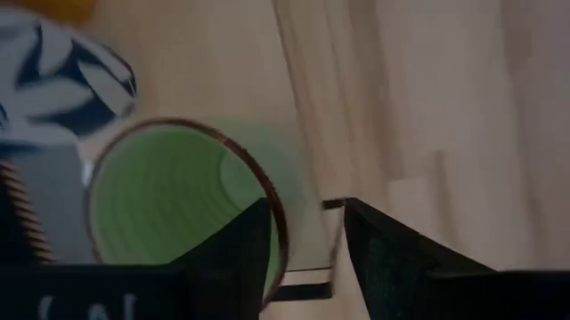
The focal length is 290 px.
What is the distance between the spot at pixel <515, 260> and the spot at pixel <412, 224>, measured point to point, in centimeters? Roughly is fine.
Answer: Around 11 cm.
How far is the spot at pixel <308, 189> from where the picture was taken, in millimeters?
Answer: 203 mm from the camera.
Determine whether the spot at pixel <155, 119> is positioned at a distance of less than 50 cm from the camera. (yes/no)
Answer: yes
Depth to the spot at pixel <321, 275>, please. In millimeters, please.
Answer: About 206 mm from the camera.
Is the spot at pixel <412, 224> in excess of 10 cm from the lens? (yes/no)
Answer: yes
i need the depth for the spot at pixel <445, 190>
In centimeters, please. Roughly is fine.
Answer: Looks like 32 cm.
